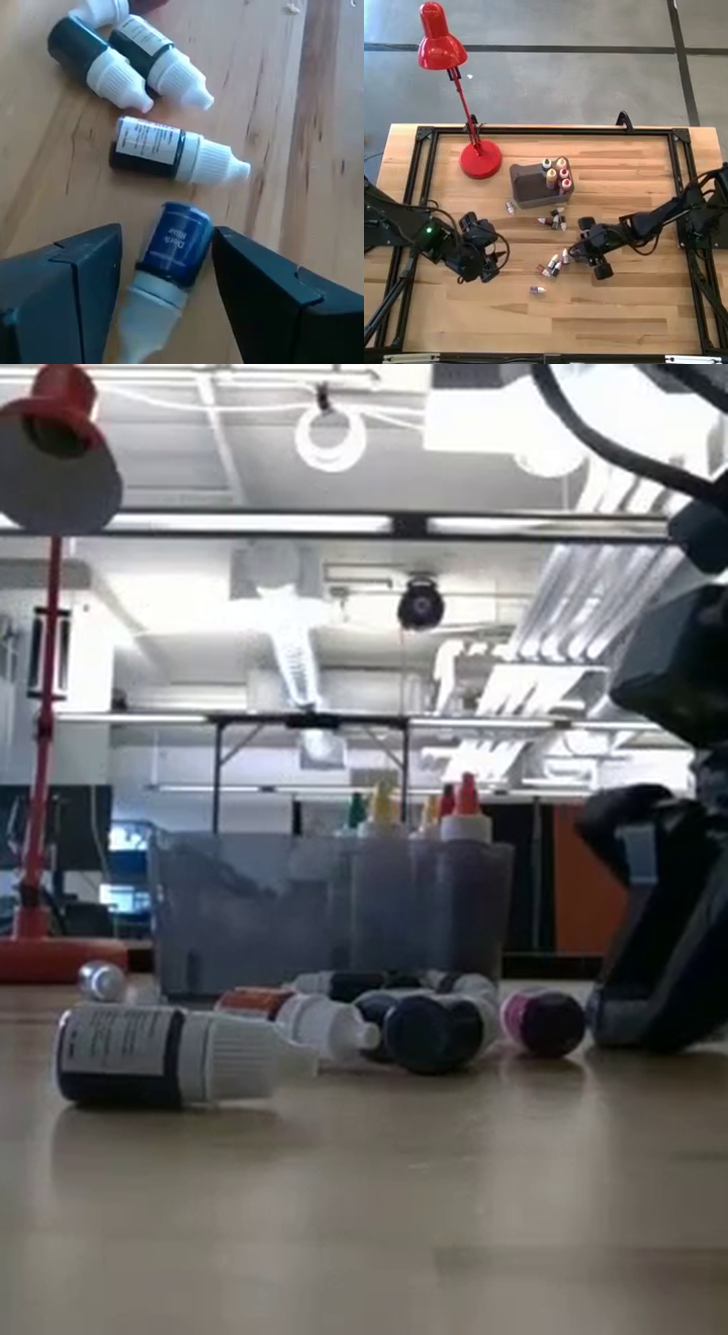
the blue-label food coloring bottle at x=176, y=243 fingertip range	14 millimeters
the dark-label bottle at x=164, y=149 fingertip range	29 millimeters
